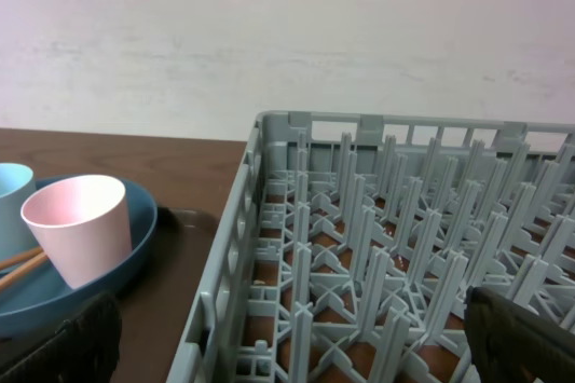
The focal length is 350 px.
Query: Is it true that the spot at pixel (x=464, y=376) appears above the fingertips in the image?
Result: no
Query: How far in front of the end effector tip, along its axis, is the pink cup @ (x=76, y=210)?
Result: 20.2 centimeters
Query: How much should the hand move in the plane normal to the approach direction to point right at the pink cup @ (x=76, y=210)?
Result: 18.7 centimeters left, 7.2 centimeters down
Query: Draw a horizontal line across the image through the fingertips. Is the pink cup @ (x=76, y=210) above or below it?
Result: above
